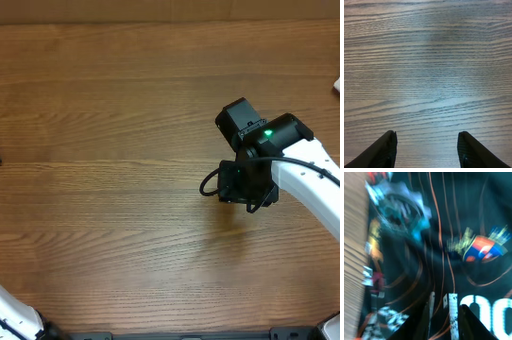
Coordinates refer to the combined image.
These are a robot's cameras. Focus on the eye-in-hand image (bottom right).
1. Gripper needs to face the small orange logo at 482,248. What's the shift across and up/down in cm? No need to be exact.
5 right, then 0 up
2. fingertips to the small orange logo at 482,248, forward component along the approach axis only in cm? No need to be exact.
10
